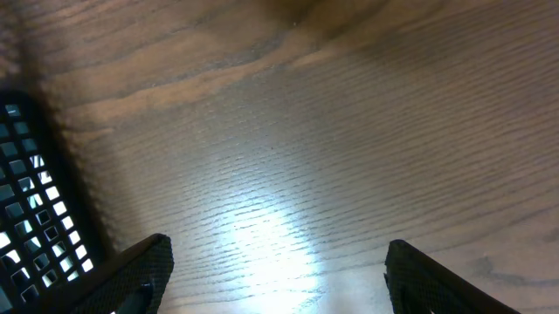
tcp to the black basket located at <53, 248> along the approach axis, how far
1) 2.9 in
2) 1.5 in
3) 5.6 in
Answer: 1
how far is the black basket located at <53, 248> off the gripper centerline, left or right?
1) left 5.9 in
2) right 5.9 in
Answer: 1
